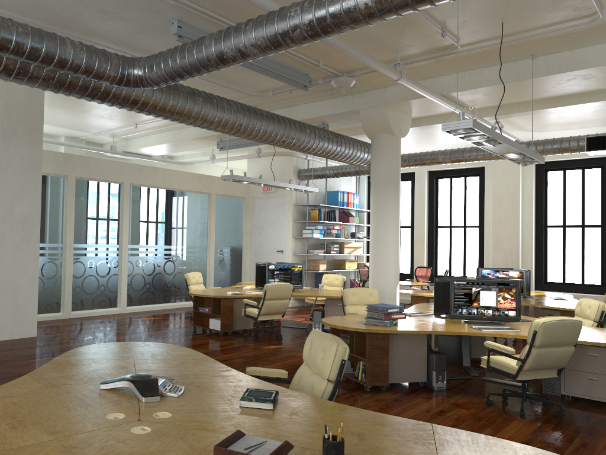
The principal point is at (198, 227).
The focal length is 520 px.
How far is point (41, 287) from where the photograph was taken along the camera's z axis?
1080cm

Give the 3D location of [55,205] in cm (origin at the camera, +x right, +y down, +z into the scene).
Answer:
(-299, -45, 1105)

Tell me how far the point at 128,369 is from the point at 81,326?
6678mm

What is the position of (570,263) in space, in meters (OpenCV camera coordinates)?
(13.42, 1.31, 18.92)

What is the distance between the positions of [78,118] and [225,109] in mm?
5467

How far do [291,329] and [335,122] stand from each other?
166 inches

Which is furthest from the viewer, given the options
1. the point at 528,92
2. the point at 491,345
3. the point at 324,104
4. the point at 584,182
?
the point at 584,182

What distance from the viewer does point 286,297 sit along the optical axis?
910 centimetres

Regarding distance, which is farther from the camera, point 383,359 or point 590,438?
point 383,359

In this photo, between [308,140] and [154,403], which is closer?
[154,403]

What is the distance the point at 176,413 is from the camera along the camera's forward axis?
284cm

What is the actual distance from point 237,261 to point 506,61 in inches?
347

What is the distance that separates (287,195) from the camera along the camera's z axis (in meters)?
14.4

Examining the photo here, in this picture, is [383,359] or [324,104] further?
[324,104]

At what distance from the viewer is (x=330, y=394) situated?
3578mm

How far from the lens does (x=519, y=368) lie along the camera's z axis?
5243 millimetres

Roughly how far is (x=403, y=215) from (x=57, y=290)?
51.0 ft

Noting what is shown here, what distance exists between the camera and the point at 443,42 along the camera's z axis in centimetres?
708

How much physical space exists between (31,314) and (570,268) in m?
19.1

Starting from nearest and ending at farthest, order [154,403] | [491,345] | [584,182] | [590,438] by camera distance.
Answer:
[154,403] → [590,438] → [491,345] → [584,182]

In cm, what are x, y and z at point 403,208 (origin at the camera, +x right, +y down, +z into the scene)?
(840, -79, 2148)

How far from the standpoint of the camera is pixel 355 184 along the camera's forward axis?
52.2 ft

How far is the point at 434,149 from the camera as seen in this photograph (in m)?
14.7
